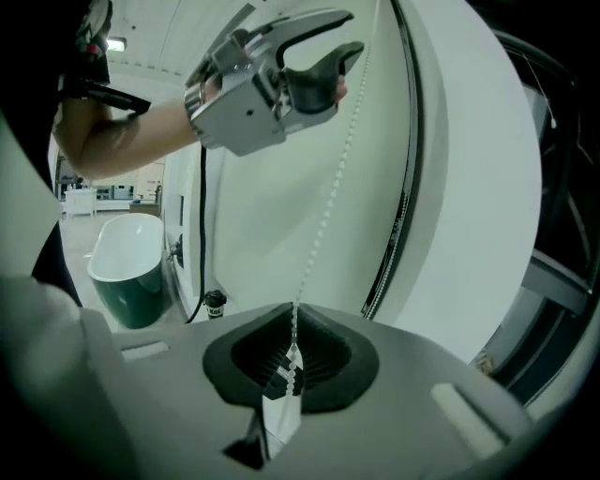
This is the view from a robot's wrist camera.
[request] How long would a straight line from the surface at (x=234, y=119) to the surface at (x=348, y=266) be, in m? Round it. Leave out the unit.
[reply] 0.27
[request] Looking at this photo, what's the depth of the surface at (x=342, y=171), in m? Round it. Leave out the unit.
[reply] 0.25
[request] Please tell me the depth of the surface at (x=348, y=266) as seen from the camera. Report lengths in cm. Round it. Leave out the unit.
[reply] 26
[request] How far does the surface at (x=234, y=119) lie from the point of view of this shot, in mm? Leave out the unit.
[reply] 88
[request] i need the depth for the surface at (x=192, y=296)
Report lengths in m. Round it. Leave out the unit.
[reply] 0.63
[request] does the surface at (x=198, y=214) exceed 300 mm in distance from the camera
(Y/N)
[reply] Y
